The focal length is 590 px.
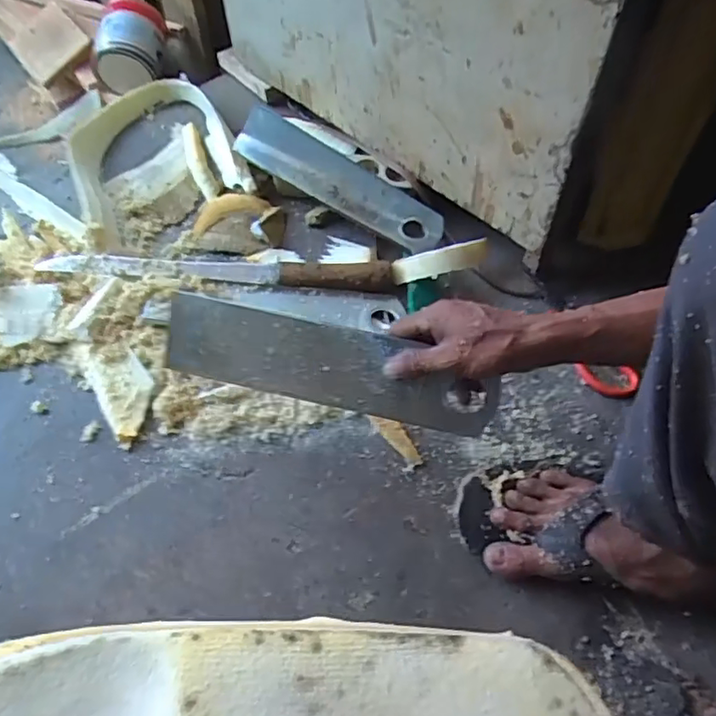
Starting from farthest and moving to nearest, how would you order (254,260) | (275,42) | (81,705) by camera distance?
(275,42), (254,260), (81,705)

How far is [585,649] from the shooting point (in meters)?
0.54

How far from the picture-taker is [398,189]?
78.9 cm

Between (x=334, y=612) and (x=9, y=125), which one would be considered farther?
(x=9, y=125)

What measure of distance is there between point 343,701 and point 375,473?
9.85 inches

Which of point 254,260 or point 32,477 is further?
point 254,260

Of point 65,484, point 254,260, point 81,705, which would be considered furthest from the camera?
point 254,260

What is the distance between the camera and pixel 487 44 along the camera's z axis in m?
0.58

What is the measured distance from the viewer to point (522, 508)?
0.58 metres

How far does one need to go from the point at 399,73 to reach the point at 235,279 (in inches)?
12.20

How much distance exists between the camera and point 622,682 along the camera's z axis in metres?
0.52

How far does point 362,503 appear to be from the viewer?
606 mm

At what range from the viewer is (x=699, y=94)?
2.247ft

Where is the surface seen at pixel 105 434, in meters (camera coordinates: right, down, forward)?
(-0.275, 0.083, 0.643)

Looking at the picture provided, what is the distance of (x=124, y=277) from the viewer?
2.350 feet

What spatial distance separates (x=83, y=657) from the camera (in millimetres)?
433

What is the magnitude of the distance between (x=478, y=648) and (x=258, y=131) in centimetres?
65.9

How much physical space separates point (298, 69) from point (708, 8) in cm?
48.5

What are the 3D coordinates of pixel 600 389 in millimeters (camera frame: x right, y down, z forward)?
(276, 35, 670)

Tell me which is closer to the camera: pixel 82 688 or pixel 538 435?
pixel 82 688

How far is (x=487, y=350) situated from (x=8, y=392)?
540 mm

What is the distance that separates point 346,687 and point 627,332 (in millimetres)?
331

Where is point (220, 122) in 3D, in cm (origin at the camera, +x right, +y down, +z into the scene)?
(-20.2, -34.7, 86.5)
